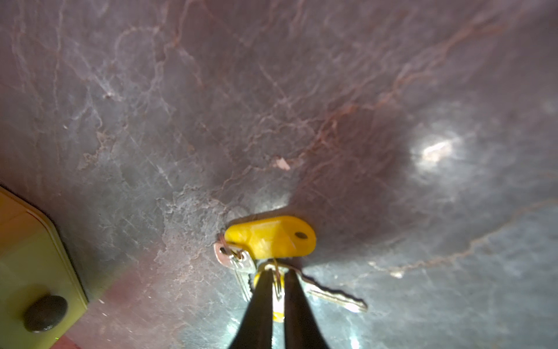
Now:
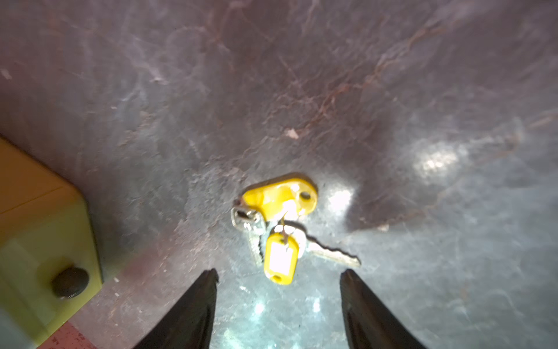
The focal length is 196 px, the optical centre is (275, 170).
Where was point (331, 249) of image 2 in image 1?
[332, 291]
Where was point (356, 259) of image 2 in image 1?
[362, 303]
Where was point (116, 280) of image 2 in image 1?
[101, 301]
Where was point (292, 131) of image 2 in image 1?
[282, 160]
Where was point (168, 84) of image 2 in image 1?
[124, 100]
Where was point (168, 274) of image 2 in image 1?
[154, 300]
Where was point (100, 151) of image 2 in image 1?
[60, 174]
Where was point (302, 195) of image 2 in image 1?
[298, 234]
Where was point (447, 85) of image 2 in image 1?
[498, 108]
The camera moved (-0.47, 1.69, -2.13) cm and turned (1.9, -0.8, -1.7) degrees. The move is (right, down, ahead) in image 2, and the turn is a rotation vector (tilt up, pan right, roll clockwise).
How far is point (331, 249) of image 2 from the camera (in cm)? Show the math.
Match in image 1: (332, 291)
Lens distortion: small, but non-square pixels can throw off triangulation
Depth ≈ 11.9 cm
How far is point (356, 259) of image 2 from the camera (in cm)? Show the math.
Match in image 1: (362, 303)
Lens distortion: small, but non-square pixels can throw off triangulation
Depth ≈ 11.5 cm
